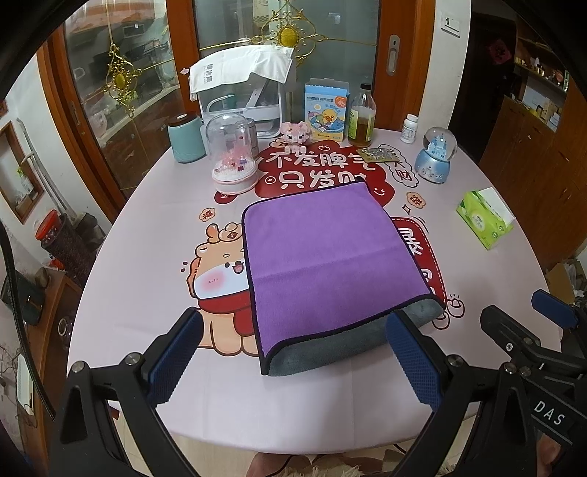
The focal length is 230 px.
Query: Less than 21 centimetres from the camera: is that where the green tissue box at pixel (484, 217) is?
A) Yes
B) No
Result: B
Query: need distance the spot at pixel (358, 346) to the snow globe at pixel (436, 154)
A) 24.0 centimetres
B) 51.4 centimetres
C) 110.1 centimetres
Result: B
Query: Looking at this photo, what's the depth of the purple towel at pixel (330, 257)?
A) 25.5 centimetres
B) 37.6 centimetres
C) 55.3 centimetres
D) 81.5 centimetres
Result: B
